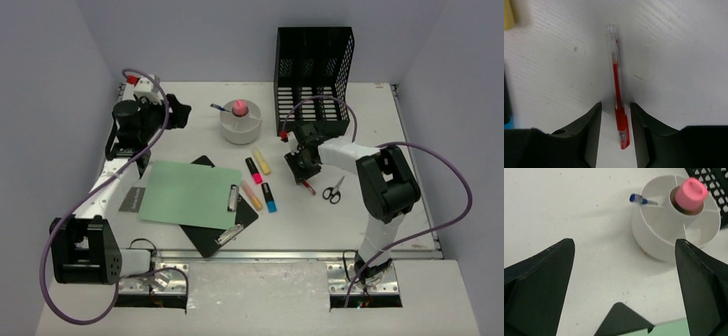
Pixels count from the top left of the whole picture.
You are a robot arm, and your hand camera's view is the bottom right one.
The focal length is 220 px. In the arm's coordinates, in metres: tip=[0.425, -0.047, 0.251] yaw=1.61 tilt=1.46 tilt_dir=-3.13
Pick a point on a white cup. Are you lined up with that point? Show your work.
White cup: at (676, 225)
Spot straight below the gripper: (597, 313)
Offset right in the image ≈ 0.112 m
Offset up in the image ≈ 0.122 m
Image right, in the arm's axes = (cos(yaw), sin(yaw)) = (cos(1.61), sin(1.61)) = (-0.039, 0.999)
Image up, in the arm's axes = (-sin(yaw), cos(yaw)) = (-0.999, -0.039)
Move = offset right × image right + offset up × image up = 0.112 × (-0.039, 0.999) + 0.122 × (-0.999, -0.039) = (-0.126, 0.107) m
Target = tip + move = (0.425, -0.047) + (-0.126, 0.107) = (0.299, 0.060) m
Distance to move = √((-0.126)² + 0.107²) = 0.165 m
Lined up (within 0.02 m)? 0.165 ≥ 0.02, so no
